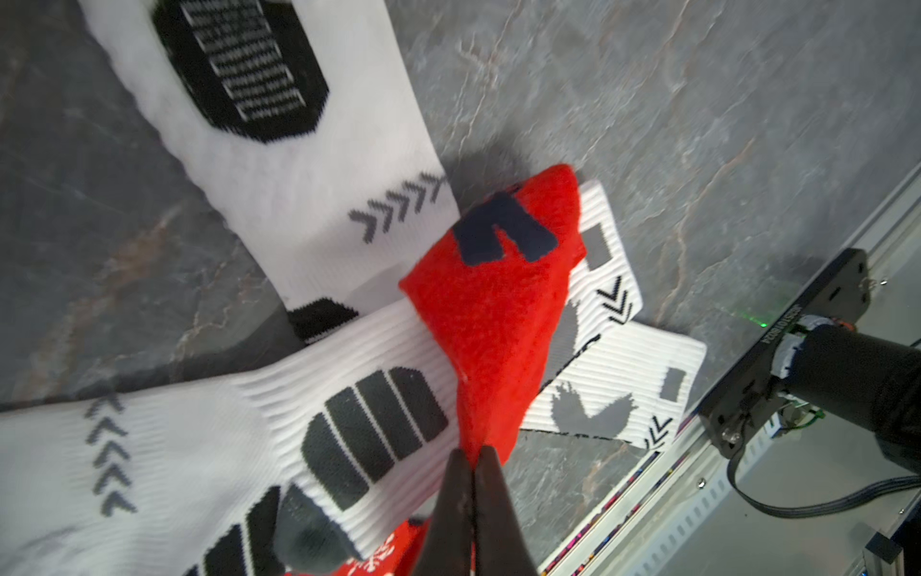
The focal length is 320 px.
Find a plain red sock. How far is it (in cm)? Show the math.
Position in the image: (487, 286)
Edge pixels: (406, 277), (555, 328)
Span in pixels = √((555 − 406)² + (328 − 277)²) = 157 px
Actual span ≈ 5.7 cm
Distance from the camera = focal length × actual span ÷ span in pixels = 320 × 5.7 ÷ 157 = 11.6 cm
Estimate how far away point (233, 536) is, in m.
0.121
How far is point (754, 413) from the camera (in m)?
0.262
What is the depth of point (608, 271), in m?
0.179
